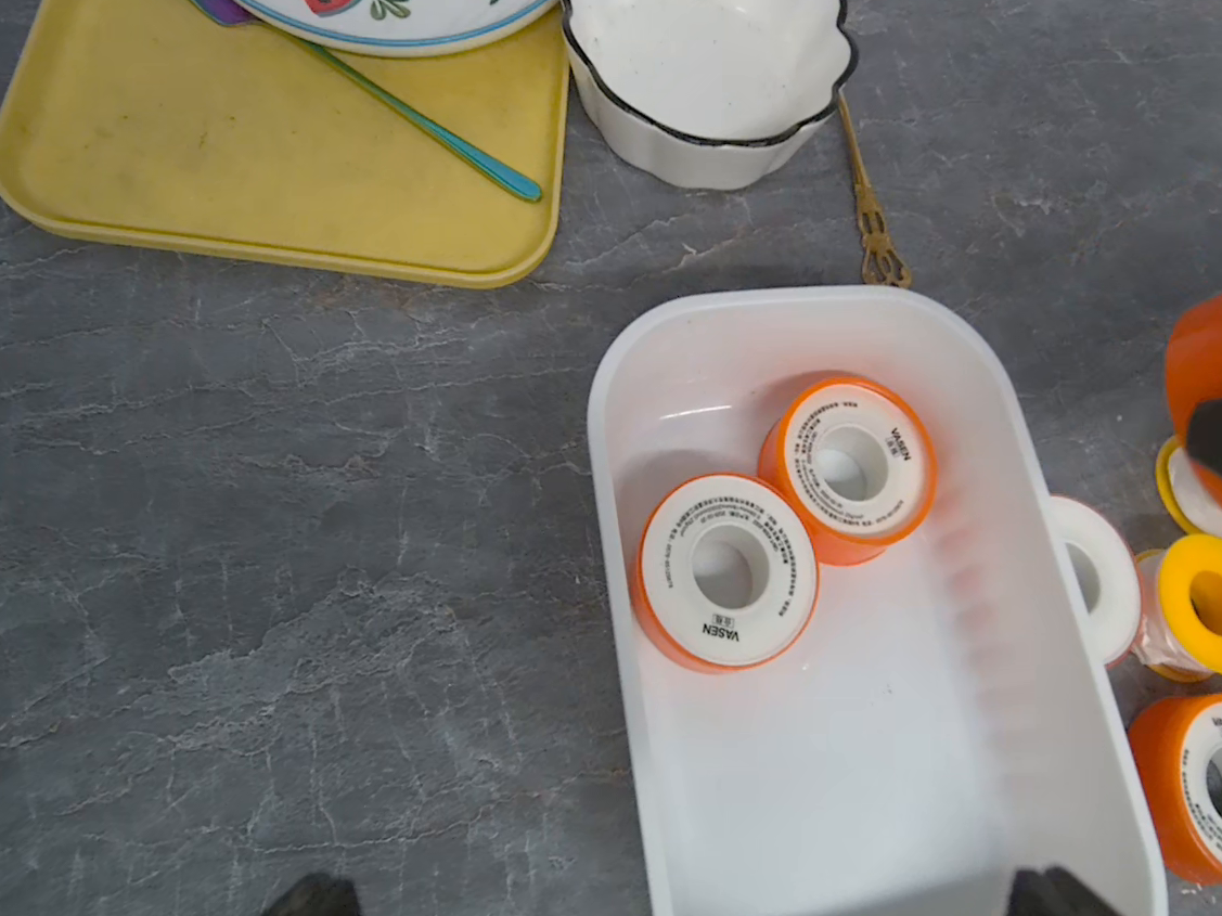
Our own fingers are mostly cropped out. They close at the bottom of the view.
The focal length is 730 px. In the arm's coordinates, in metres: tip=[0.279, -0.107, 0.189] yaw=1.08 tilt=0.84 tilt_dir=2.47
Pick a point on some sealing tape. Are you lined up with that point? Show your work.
Sealing tape: pixel (850, 448)
Going straight down, the gripper lands at: (580, 818)
Offset right in the picture ~ 0.107 m
Offset up in the picture ~ 0.137 m
Picture right, in the arm's axes = (cos(yaw), sin(yaw)) = (cos(1.08), sin(1.08)) = (0.471, 0.882)
Picture up, in the arm's axes = (-sin(yaw), cos(yaw)) = (-0.882, 0.471)
Move = offset right * picture right + offset up * picture up = 0.107 * (0.471, 0.882) + 0.137 * (-0.882, 0.471) = (-0.070, 0.159) m
Target = tip + move = (0.279, -0.107) + (-0.070, 0.159) = (0.209, 0.052) m
Length of the move = sqrt((-0.070)**2 + 0.159**2) = 0.174 m
Lined up (within 0.02 m)? 0.174 >= 0.02, so no
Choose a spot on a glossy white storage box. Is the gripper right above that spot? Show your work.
Glossy white storage box: pixel (857, 777)
Going straight down, the gripper lands at: (580, 818)
Offset right in the picture ~ 0.107 m
Offset up in the picture ~ 0.013 m
Picture right, in the arm's axes = (cos(yaw), sin(yaw)) = (cos(1.08), sin(1.08)) = (0.471, 0.882)
Picture up, in the arm's axes = (-sin(yaw), cos(yaw)) = (-0.882, 0.471)
Move = offset right * picture right + offset up * picture up = 0.107 * (0.471, 0.882) + 0.013 * (-0.882, 0.471) = (0.039, 0.100) m
Target = tip + move = (0.279, -0.107) + (0.039, 0.100) = (0.318, -0.007) m
Length of the move = sqrt(0.039**2 + 0.100**2) = 0.107 m
Lined up (within 0.02 m)? 0.107 >= 0.02, so no
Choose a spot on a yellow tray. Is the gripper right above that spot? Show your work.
Yellow tray: pixel (177, 137)
Going straight down, the gripper lands at: (580, 818)
Offset right in the picture ~ -0.185 m
Offset up in the picture ~ 0.257 m
Picture right, in the arm's axes = (cos(yaw), sin(yaw)) = (cos(1.08), sin(1.08)) = (0.471, 0.882)
Picture up, in the arm's axes = (-sin(yaw), cos(yaw)) = (-0.882, 0.471)
Move = offset right * picture right + offset up * picture up = -0.185 * (0.471, 0.882) + 0.257 * (-0.882, 0.471) = (-0.314, -0.042) m
Target = tip + move = (0.279, -0.107) + (-0.314, -0.042) = (-0.035, -0.149) m
Length of the move = sqrt((-0.314)**2 + (-0.042)**2) = 0.317 m
Lined up (within 0.02 m)? 0.317 >= 0.02, so no
